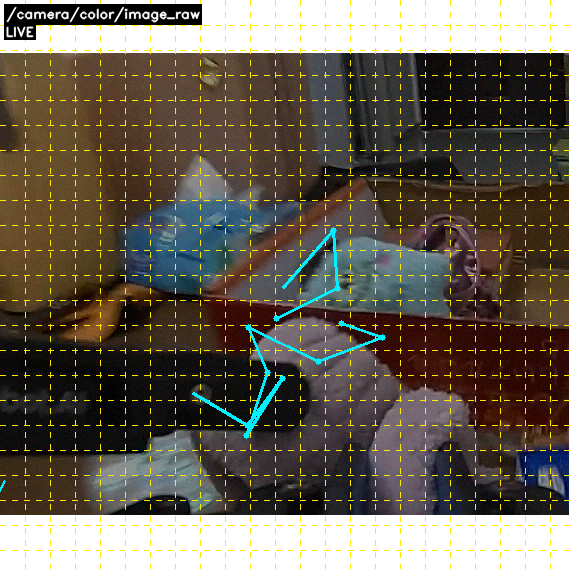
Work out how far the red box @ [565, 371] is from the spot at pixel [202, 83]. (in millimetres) 444 millimeters
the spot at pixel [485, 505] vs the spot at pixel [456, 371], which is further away the spot at pixel [456, 371]
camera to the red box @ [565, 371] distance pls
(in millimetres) 243 millimeters
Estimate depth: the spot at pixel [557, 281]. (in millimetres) 422 millimeters
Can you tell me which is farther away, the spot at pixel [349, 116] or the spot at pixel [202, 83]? the spot at pixel [349, 116]
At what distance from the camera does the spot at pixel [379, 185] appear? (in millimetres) 499 millimeters
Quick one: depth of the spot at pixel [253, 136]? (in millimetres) 574 millimeters
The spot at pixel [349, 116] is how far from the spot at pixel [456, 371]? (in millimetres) 3565 millimeters
